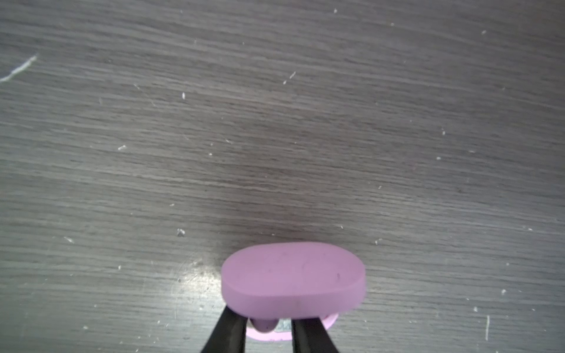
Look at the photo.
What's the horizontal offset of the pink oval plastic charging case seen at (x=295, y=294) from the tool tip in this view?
right 0.007 m
